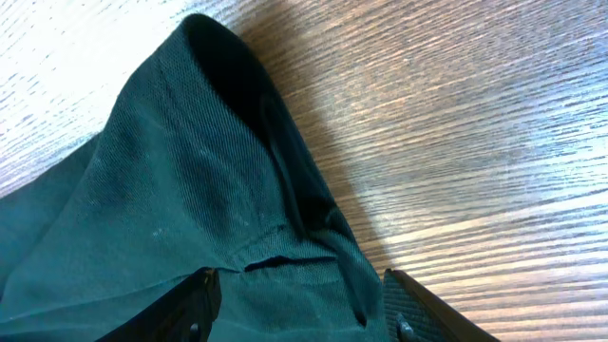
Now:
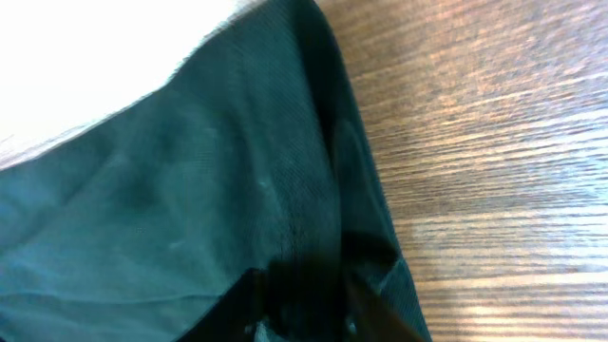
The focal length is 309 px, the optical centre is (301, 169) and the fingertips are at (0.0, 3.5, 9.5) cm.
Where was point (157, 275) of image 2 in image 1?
[149, 264]
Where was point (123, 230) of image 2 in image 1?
[109, 228]
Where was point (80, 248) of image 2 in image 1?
[76, 253]
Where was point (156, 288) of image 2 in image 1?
[150, 275]
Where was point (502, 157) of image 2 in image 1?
[401, 143]
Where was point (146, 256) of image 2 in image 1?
[135, 247]
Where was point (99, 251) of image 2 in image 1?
[93, 253]
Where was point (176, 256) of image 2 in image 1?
[160, 242]
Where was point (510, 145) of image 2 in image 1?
[405, 135]
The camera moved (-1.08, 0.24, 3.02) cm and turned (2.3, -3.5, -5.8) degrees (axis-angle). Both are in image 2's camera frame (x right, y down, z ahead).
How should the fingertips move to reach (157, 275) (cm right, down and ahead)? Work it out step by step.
In image 1: (149, 264)
Lens distortion: small, but the point shifts too little to triangulate reliably
Estimated depth ≈ 15.7 cm
Right of the camera = (x - centre x) * depth / focal length = (157 - 301) * 15.7 / 309 = -7.3 cm
Down from the camera = (y - centre y) * depth / focal length = (275 - 169) * 15.7 / 309 = 5.4 cm
Offset = (right, down, depth) - fingertips = (-7.3, 5.4, 15.7) - (0.0, 3.5, 9.5) = (-7.3, 1.9, 6.2) cm
Between the fingers? no
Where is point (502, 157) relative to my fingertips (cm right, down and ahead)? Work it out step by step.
In image 1: (401, 143)
Lens distortion: small
Without the rotation = (401, 143) rotated by (-2.3, 3.5, 5.8) degrees = (424, 166)
Disparity in x = 424 - 502 = -78 px
Pixels from centre = 424 - 301 = 123 px
Depth = (focal length * move right - pixels from centre * move ahead) / disparity = (309 * (-1.08) - 123 * 3.02) / (-78) = (-333.72 - 371.46) / (-78) = -705.18 / (-78) = 9.0 cm
Right of the camera = (x - centre x) * depth / focal length = (502 - 301) * 9.0 / 309 = 5.9 cm
Down from the camera = (y - centre y) * depth / focal length = (157 - 169) * 9.0 / 309 = -0.3 cm
Offset = (right, down, depth) - fingertips = (5.9, -0.3, 9.0) - (0.0, 3.5, 9.5) = (5.9, -3.8, -0.5) cm
Between the fingers? no
